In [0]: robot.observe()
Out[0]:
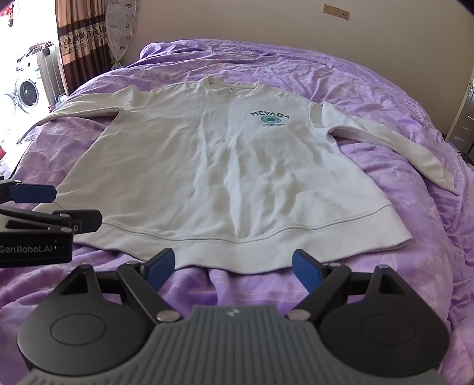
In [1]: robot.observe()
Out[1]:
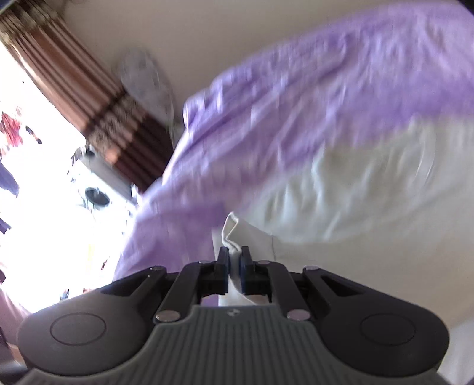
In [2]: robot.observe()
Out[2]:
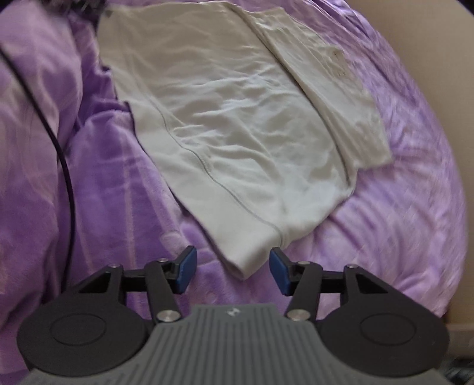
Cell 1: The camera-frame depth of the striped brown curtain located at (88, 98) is 116.2 centimetres.
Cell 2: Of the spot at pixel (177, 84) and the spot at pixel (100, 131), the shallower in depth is the spot at pixel (100, 131).
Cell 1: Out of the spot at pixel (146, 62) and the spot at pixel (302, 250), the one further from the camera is the spot at pixel (146, 62).
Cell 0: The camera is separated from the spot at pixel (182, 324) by 5.2 centimetres.
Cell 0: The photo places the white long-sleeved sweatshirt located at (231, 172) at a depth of 35.4 centimetres.
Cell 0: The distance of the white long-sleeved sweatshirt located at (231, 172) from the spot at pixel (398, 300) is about 31.6 centimetres.
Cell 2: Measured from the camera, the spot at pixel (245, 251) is 17.9 centimetres away.
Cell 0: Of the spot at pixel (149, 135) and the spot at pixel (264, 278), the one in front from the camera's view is the spot at pixel (264, 278).
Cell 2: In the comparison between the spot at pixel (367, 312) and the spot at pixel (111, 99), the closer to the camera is the spot at pixel (367, 312).
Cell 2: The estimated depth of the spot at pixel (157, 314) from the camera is 5.6 centimetres.
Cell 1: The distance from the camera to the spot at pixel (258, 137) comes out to 41.0 centimetres.
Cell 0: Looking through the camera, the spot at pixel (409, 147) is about 43.2 centimetres away.
